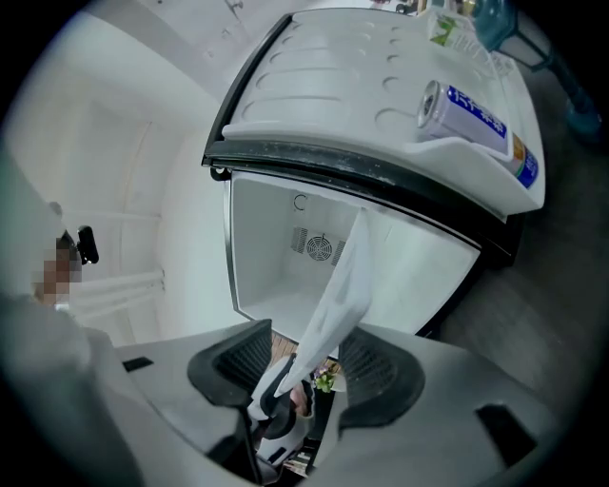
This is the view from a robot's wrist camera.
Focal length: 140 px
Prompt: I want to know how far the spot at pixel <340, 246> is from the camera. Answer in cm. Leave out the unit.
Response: 41

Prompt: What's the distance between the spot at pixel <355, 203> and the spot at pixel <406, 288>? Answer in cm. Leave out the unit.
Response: 28

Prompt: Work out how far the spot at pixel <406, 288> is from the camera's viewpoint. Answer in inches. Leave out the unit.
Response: 12

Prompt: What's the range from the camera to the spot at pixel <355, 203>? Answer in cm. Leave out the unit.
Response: 17

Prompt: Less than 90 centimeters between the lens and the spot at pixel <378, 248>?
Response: Yes.

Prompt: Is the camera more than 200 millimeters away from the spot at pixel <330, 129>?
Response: No.

